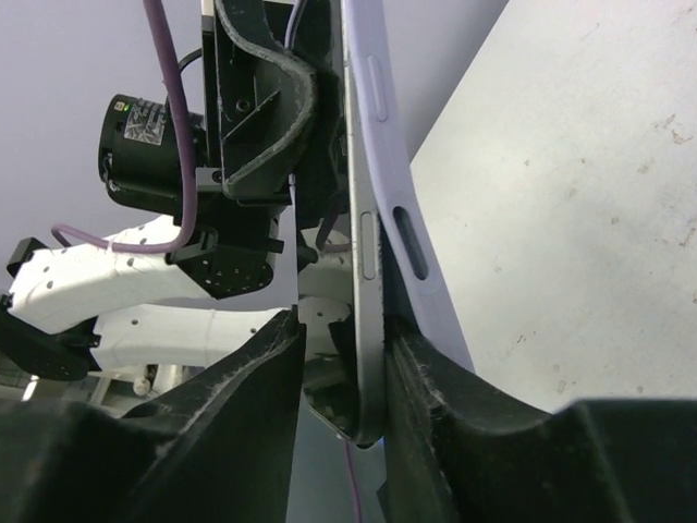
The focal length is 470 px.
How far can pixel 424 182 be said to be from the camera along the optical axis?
2.212 feet

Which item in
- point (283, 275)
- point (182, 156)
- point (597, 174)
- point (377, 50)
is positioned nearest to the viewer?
point (377, 50)

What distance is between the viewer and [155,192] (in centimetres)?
29.4

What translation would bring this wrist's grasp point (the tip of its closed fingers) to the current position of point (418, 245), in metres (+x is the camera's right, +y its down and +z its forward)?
(0.021, -0.022, -0.027)

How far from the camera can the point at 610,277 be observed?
38.0 centimetres

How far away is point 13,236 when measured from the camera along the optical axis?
26.75 inches

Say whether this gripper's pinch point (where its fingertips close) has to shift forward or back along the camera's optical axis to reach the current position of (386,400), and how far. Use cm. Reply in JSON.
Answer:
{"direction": "back", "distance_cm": 3.4}

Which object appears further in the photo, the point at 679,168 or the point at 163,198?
the point at 679,168

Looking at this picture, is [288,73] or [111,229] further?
[111,229]

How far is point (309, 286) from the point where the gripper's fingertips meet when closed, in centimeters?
1.7

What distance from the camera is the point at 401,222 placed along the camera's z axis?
12.2 cm

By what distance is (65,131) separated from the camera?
0.625 m

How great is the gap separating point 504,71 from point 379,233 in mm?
563

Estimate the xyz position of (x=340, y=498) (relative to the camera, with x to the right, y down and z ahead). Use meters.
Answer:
(-0.010, 0.297, 0.591)

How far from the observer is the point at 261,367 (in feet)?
0.311

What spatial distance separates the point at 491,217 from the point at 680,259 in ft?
0.693

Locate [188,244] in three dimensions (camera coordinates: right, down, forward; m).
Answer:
(-0.114, -0.012, 0.339)

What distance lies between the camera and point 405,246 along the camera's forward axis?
0.401 feet

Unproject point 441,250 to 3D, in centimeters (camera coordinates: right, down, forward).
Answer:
(11.6, -1.4, 58.8)

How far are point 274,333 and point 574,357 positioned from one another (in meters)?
0.340

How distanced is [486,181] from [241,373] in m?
0.512

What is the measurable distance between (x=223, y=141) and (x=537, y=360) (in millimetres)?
334

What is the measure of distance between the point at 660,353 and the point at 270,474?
13.37 inches

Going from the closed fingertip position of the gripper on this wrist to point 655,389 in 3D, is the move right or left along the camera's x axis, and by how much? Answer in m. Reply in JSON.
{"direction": "right", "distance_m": 0.214}

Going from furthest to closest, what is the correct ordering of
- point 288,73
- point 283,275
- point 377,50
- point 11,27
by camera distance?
point 283,275 → point 11,27 → point 288,73 → point 377,50

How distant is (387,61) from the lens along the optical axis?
0.408 ft
